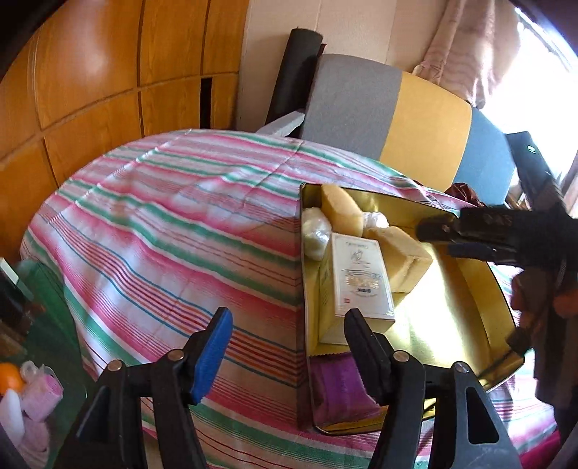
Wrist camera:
camera depth of the striped cloth at [163, 224]: 26.1 centimetres
the gold box at [466, 318] distance from the white carton at [359, 280]: 19.5 centimetres
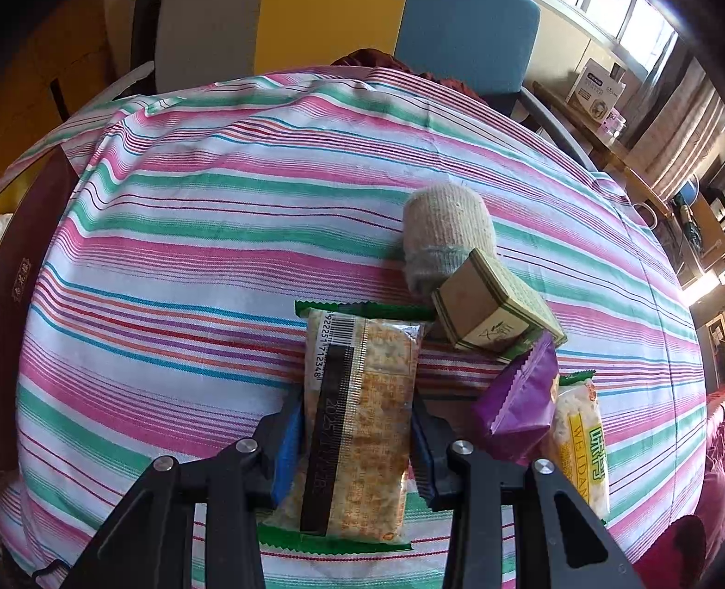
camera depth of point [538, 447]: 11.5 centimetres
the beige knitted roll at [443, 234] distance from the striped tablecloth at [198, 234]: 13.5 centimetres
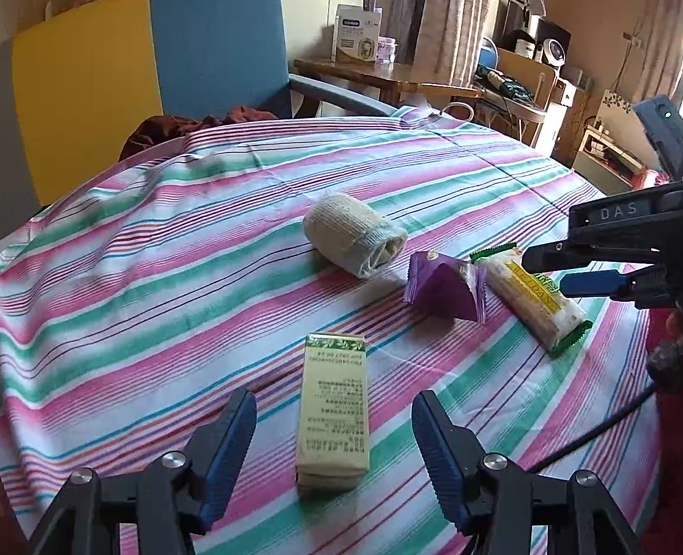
camera depth of the green box at [334, 410]: 11.6 centimetres
point [259, 199] distance from the green box at [334, 410]: 24.0 centimetres
